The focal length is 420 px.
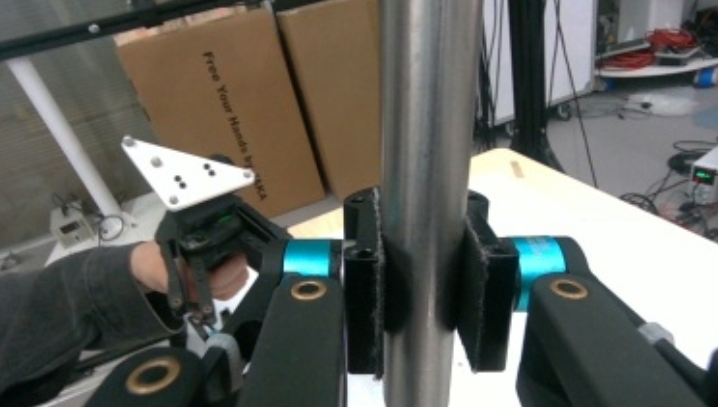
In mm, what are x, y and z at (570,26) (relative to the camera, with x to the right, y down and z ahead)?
(1142, -959, 2229)

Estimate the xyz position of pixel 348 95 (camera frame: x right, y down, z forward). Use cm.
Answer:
(-4.8, -49.6, 193.1)

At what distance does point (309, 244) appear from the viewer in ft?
0.283

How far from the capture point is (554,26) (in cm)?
218.8

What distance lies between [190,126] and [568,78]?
2045mm

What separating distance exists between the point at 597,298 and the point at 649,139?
2.396 meters

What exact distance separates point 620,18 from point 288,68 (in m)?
2.257

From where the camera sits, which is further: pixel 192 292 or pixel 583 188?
pixel 583 188

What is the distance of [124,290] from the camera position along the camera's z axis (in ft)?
1.320

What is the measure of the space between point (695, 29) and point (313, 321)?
3508mm

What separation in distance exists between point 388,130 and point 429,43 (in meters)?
0.017

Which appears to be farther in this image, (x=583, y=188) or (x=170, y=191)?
(x=583, y=188)

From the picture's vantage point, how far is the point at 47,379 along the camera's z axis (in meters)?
0.416

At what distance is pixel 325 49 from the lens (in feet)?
5.987

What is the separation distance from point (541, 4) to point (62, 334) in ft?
4.746

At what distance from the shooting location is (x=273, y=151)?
2.010 m

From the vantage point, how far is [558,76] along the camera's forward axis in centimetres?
234.4

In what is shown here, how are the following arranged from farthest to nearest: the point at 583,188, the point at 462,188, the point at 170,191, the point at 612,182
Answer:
the point at 612,182
the point at 583,188
the point at 170,191
the point at 462,188

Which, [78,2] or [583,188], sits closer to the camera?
[583,188]

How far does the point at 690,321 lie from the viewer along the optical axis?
14.41 inches

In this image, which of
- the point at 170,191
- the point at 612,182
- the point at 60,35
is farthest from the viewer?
the point at 612,182

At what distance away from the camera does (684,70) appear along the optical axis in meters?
2.315

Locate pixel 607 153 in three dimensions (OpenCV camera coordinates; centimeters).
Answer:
(119.5, -24.2, 198.3)
